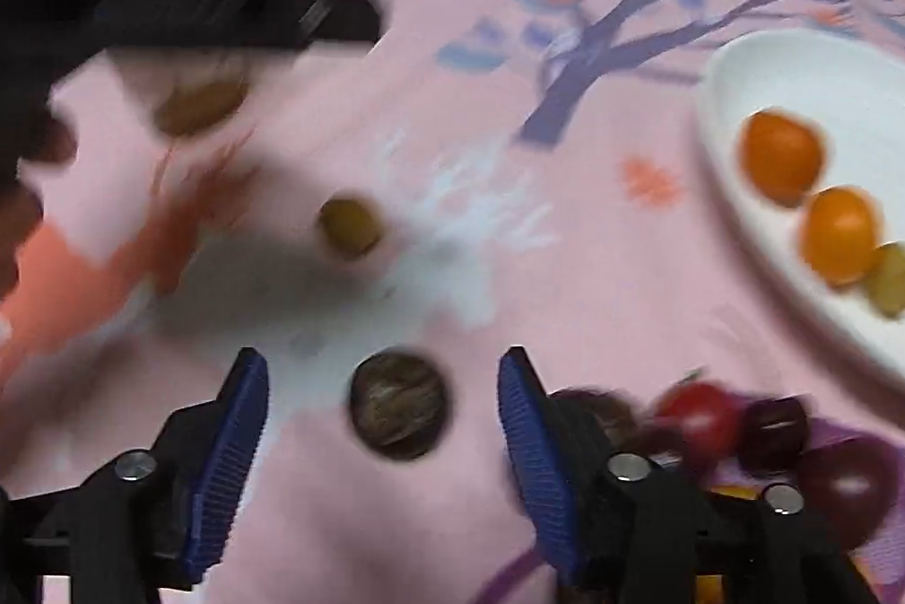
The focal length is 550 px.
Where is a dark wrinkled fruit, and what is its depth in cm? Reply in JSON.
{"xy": [399, 403], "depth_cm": 16.4}
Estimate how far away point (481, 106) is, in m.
0.286
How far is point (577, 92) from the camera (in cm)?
28.3
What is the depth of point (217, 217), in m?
0.256
